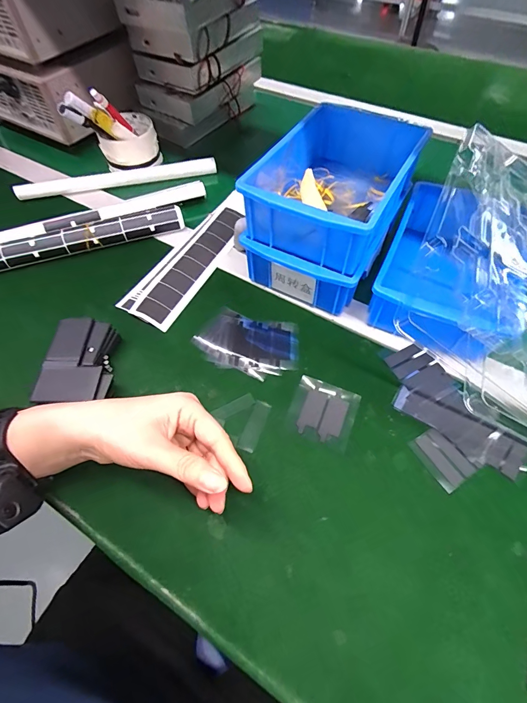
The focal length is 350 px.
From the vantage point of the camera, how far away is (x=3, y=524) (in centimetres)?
22.7

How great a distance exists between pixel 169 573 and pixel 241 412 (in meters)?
0.143

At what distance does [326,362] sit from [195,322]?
6.14 inches

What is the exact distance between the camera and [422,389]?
1.163ft

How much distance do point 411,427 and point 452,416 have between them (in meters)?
0.042

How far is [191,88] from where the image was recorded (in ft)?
1.834

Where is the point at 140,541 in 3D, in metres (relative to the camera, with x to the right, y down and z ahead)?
(-0.098, 0.152, 0.282)

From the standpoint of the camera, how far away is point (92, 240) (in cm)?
44.6

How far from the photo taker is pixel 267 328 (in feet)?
1.309

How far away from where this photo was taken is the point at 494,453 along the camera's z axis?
0.317m

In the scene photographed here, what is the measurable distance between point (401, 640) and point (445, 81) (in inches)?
41.88

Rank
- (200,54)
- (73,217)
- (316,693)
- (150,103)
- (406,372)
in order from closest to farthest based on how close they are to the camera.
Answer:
1. (316,693)
2. (406,372)
3. (73,217)
4. (200,54)
5. (150,103)

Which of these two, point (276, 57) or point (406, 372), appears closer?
point (406, 372)

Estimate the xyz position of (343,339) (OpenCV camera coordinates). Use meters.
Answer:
(0.088, -0.013, 0.386)

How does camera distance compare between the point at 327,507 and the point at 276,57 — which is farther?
the point at 276,57

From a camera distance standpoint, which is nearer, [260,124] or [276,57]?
[260,124]

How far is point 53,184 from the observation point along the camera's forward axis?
1.664ft

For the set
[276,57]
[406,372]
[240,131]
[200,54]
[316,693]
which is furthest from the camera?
[276,57]

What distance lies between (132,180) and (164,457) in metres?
0.474

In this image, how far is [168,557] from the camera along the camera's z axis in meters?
0.277

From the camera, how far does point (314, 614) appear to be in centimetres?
25.7

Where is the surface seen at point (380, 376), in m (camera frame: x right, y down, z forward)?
(0.121, 0.026, 0.363)

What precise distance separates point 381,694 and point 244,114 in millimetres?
810
